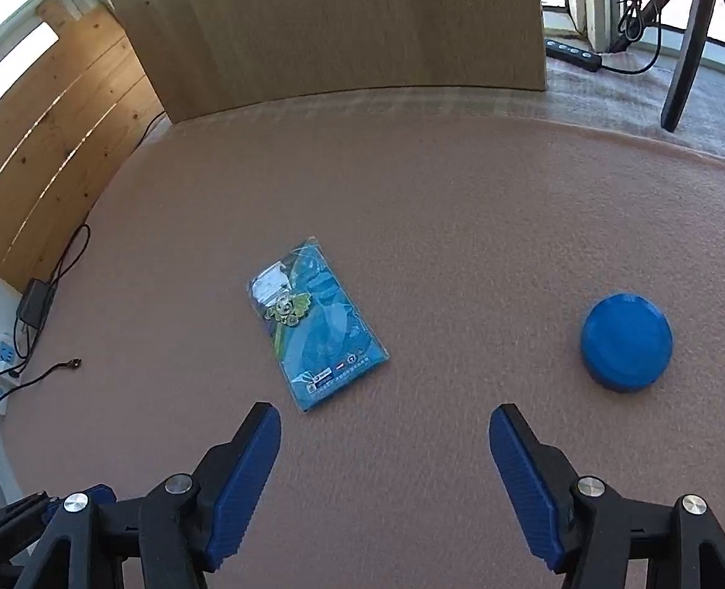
closest between the surface at column 108, row 365 and the surface at column 244, row 567 ... The surface at column 244, row 567.
closest between the surface at column 536, row 242 and the surface at column 392, row 89 ... The surface at column 536, row 242.
closest between the surface at column 434, row 426 and the surface at column 568, row 484 ... The surface at column 568, row 484.
d(the surface at column 536, row 242, the surface at column 568, row 484) ... 17.0 cm.
the surface at column 223, row 540 camera distance ... 6.1 cm.
dist the surface at column 108, row 365 to the surface at column 244, row 567 ... 23.1 cm.
